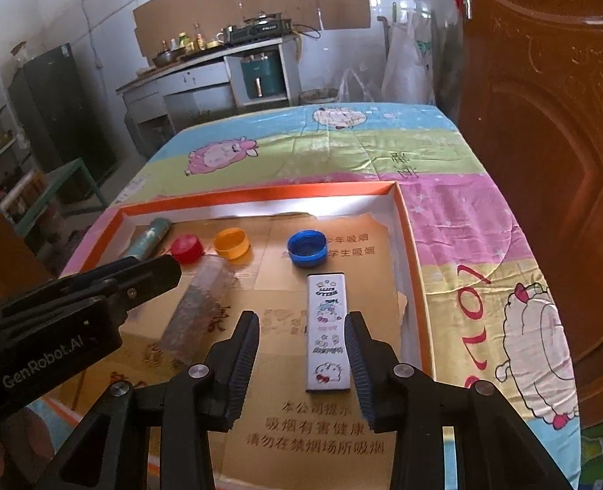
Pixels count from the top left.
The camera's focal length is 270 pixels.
**Question:** Taking 40 centimetres as the threshold, is the surface at column 266, row 294 beyond it from the camera? Yes or no?
**Answer:** No.

**Question:** Estimate the distance between the camera and the surface at column 328, row 362. Don't use digits.
**Answer:** Fourteen centimetres.

**Question:** How far is the surface at column 273, row 195 from the surface at column 309, row 432? Don't use digits.
**Answer:** Nineteen centimetres.

**Question:** Which sits further from the lens, the surface at column 157, row 221 or the surface at column 461, row 400?
**Answer:** The surface at column 157, row 221.

**Question:** What's the distance between the surface at column 157, row 221 and the surface at column 328, row 362? Don't use digits.
**Answer:** Twenty-three centimetres.

**Question:** Order the surface at column 309, row 432 and the surface at column 273, row 195 by distance to the camera: which is closest?
**Answer:** The surface at column 309, row 432.

**Question:** How far back from the lens is the surface at column 274, row 67? Don't use digits.
**Answer:** One hundred thirty-six centimetres.

